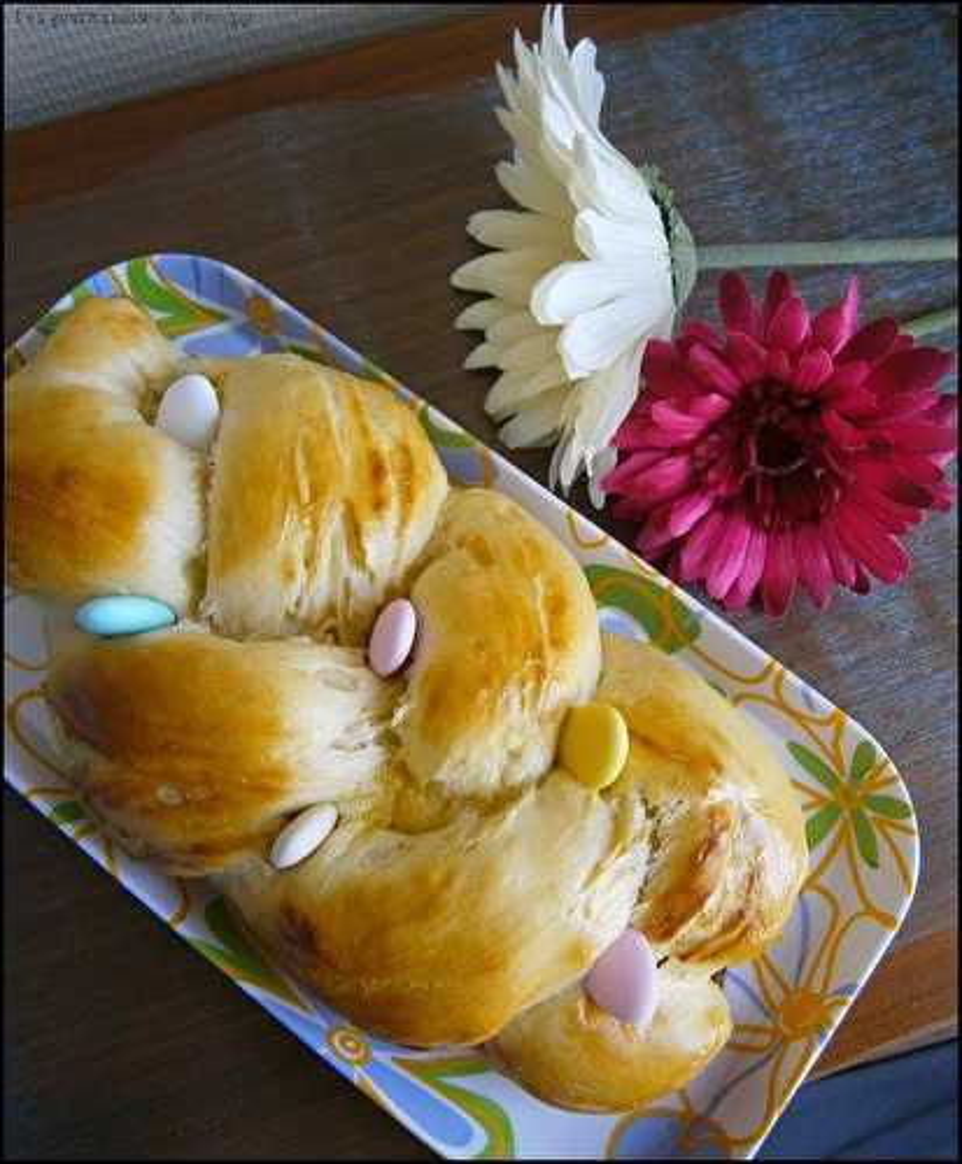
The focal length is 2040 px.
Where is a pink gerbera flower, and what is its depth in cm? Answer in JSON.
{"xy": [786, 450], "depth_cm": 56.7}
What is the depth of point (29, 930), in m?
0.60
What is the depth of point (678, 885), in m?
0.53
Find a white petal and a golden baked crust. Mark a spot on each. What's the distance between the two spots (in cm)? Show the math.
White petal: at (606, 399), depth ≈ 56.3 cm
Golden baked crust: at (392, 755), depth ≈ 53.1 cm
Gap across the image ≈ 11.2 cm
Depth gap = 56.3 - 53.1 = 3.2 cm
Straight-line distance = √(gap across the image² + depth gap²) = √(11.2² + 3.2²) = 11.6 cm
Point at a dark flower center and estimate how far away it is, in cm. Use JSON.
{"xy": [772, 457], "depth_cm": 56.9}
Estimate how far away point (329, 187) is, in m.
0.63
